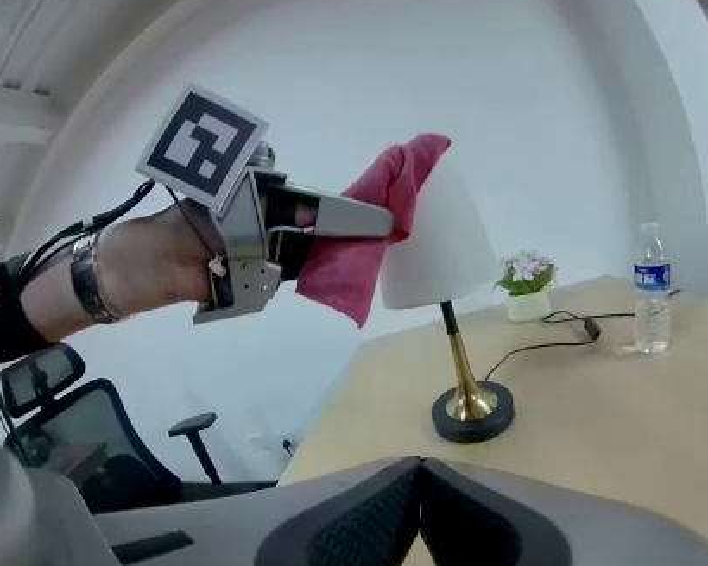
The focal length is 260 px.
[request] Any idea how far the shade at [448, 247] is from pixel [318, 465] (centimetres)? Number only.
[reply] 38.8
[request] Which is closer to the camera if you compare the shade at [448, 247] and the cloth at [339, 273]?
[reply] cloth
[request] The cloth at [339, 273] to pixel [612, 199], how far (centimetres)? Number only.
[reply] 116.2
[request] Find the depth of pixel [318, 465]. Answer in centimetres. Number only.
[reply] 37.2
